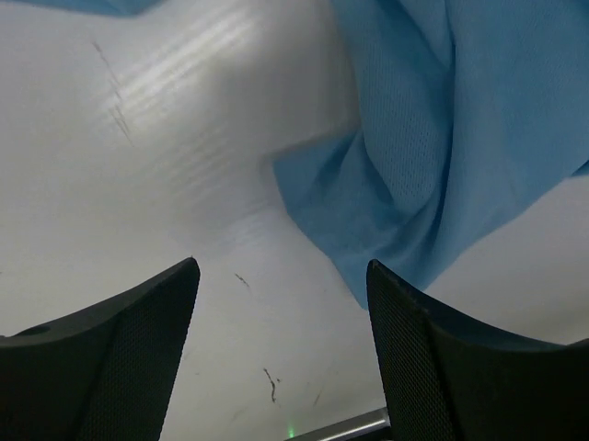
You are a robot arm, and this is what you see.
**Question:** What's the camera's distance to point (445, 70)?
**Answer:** About 6.1 inches.

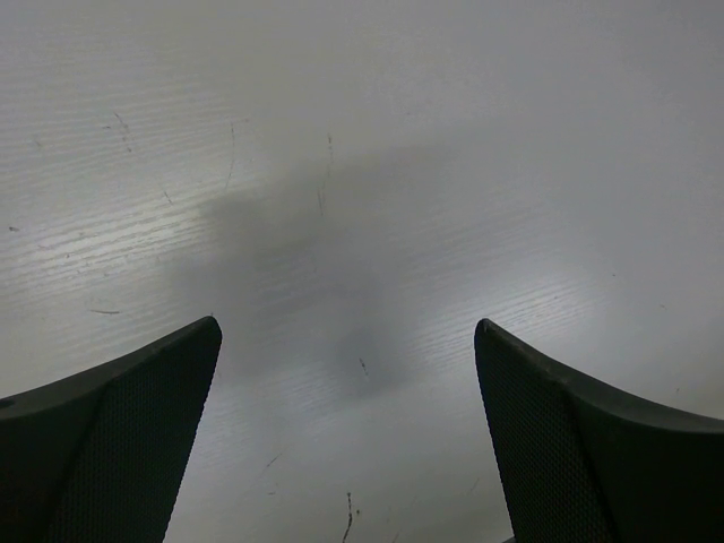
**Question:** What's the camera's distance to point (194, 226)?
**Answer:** About 9.4 inches.

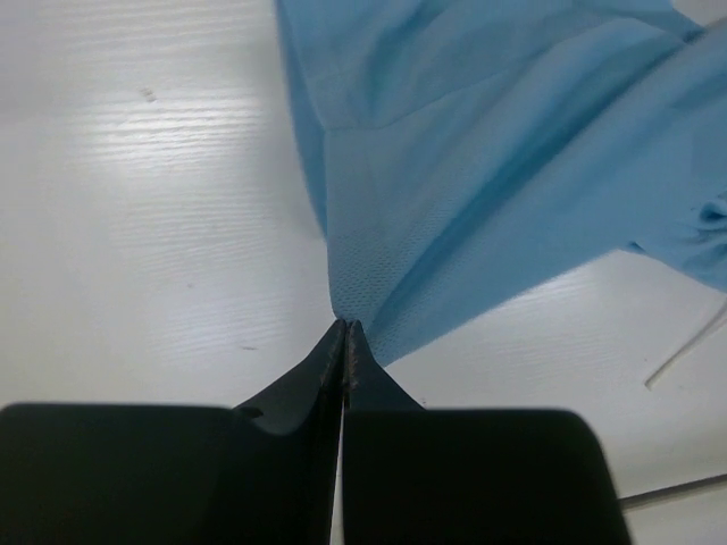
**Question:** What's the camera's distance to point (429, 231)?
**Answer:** About 9.9 inches.

